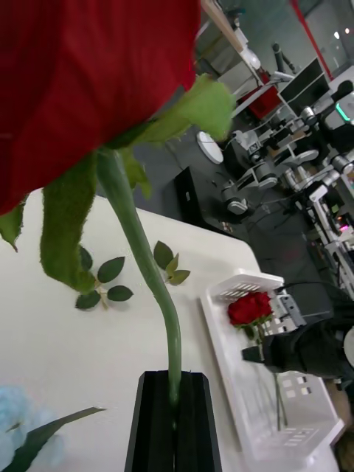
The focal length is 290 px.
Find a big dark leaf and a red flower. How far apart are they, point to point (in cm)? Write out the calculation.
Big dark leaf: at (108, 271), depth: about 49.6 cm
Red flower: at (251, 307), depth: about 70.0 cm
Difference in the image plane: about 31.8 cm
Depth difference = 70.0 - 49.6 = 20.4 cm
Total distance = sqrt(difference in the image plane^2 + depth difference^2) = sqrt(31.8^2 + 20.4^2) = 37.8 cm
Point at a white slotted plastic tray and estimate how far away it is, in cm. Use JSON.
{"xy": [311, 418], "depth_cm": 67.5}
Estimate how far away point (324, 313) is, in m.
3.745
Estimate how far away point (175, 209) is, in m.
2.341
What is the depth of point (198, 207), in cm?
228.0
